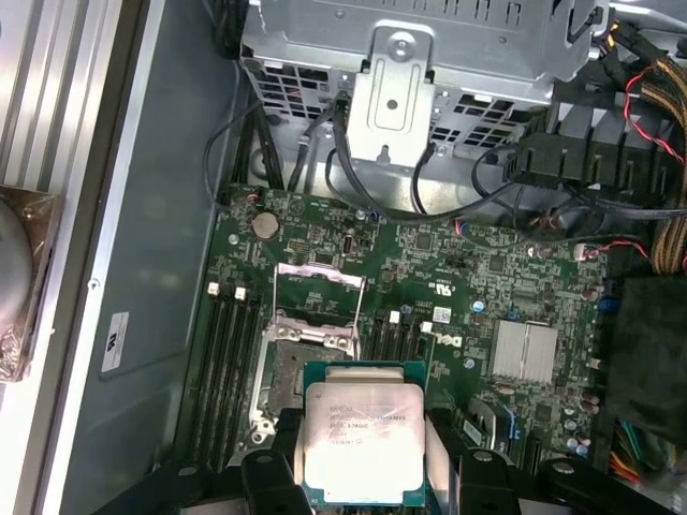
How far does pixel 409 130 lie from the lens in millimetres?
252

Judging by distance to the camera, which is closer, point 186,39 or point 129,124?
point 129,124

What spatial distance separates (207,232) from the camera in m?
0.326

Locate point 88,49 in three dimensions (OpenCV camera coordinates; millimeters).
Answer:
(-224, -189, 373)

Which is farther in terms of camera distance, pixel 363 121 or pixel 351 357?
pixel 351 357

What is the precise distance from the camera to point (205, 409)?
0.320 meters

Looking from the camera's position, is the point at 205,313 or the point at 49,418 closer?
the point at 49,418

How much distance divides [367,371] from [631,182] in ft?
0.694

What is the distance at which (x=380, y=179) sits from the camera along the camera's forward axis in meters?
0.348

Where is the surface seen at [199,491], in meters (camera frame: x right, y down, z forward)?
(-0.033, 0.054, 0.099)

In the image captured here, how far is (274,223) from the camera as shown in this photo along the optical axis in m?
0.327

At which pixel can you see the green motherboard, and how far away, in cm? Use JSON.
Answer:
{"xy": [462, 280], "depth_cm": 32.7}

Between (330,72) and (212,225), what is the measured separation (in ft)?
0.474

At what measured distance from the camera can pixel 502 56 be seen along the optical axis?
0.255 meters

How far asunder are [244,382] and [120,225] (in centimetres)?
17.3

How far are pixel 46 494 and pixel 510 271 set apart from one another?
0.308 meters

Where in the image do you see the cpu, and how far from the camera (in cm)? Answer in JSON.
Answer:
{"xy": [364, 441], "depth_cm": 15.2}

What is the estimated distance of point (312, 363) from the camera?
6.24 inches

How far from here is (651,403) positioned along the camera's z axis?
0.842 feet
